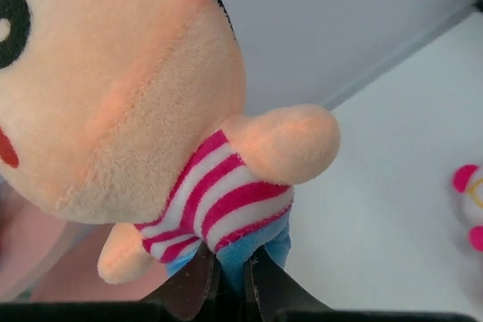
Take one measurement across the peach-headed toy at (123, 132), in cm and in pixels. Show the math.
Physical size ~ 8.2 cm
Edge pixels: (40, 208), (234, 33)
Apparent size = sqrt((234 - 40)**2 + (208 - 33)**2) = 261 px
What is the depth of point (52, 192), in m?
0.102
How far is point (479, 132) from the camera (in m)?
0.493
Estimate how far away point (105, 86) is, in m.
0.096
